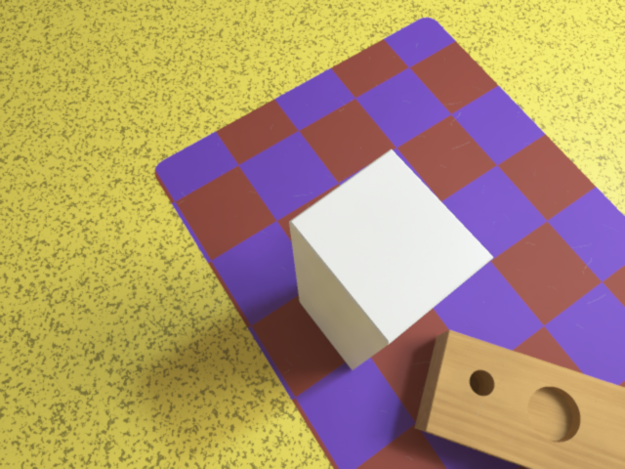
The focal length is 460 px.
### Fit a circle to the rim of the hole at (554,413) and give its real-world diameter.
3 cm

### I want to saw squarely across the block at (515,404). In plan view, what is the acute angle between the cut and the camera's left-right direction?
71 deg

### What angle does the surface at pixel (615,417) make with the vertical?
90 deg

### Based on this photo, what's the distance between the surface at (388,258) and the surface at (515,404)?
17 cm

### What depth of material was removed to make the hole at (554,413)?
1 cm

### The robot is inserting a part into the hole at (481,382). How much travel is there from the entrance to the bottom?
3 cm

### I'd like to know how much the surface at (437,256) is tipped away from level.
0 deg

